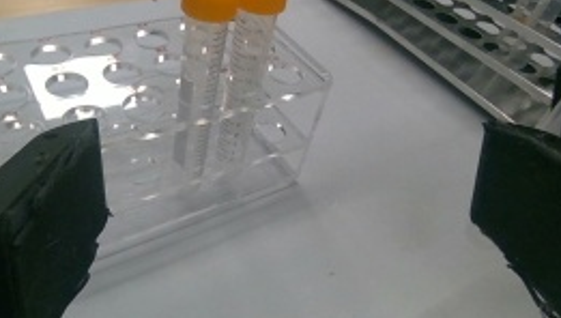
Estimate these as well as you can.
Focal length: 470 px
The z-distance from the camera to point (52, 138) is 84 millimetres.
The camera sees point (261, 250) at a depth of 235 millimetres.
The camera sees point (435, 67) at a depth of 378 millimetres.
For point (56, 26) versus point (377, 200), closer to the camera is point (377, 200).
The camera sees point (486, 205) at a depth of 104 millimetres.
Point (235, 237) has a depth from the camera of 237 millimetres.
